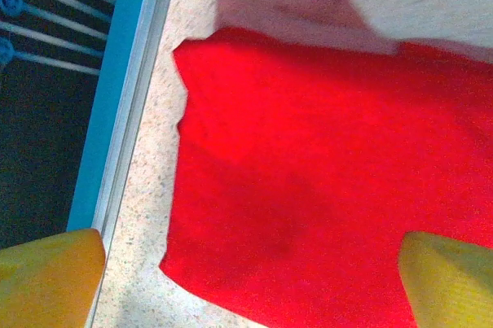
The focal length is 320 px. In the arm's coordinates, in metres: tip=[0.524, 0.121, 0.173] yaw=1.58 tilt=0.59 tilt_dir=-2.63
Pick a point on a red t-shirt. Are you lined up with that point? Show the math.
Red t-shirt: at (327, 173)
Where the gripper would land: (298, 199)
Offset right in the image ≈ 0.016 m
Offset up in the image ≈ 0.016 m
Image right, in the arm's axes = (cos(yaw), sin(yaw)) = (cos(1.58), sin(1.58)) = (-0.009, 1.000)
Image up, in the arm's axes = (-sin(yaw), cos(yaw)) = (-1.000, -0.009)
Move = offset right × image right + offset up × image up = 0.016 × (-0.009, 1.000) + 0.016 × (-1.000, -0.009) = (-0.016, 0.016) m
New position = tip + move = (0.524, 0.121) + (-0.016, 0.016) = (0.508, 0.137) m
Distance to move = √((-0.016)² + 0.016²) = 0.023 m
Lined up (within 0.02 m)? 0.023 ≥ 0.02, so no
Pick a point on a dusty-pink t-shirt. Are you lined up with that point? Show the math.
Dusty-pink t-shirt: at (294, 10)
Where the gripper would land: (298, 199)
Offset right in the image ≈ -0.010 m
Offset up in the image ≈ 0.127 m
Image right, in the arm's axes = (cos(yaw), sin(yaw)) = (cos(1.58), sin(1.58)) = (-0.009, 1.000)
Image up, in the arm's axes = (-sin(yaw), cos(yaw)) = (-1.000, -0.009)
Move = offset right × image right + offset up × image up = -0.010 × (-0.009, 1.000) + 0.127 × (-1.000, -0.009) = (-0.127, -0.011) m
New position = tip + move = (0.524, 0.121) + (-0.127, -0.011) = (0.397, 0.110) m
Distance to move = √((-0.127)² + (-0.011)²) = 0.127 m
Lined up (within 0.02 m)? 0.127 ≥ 0.02, so no
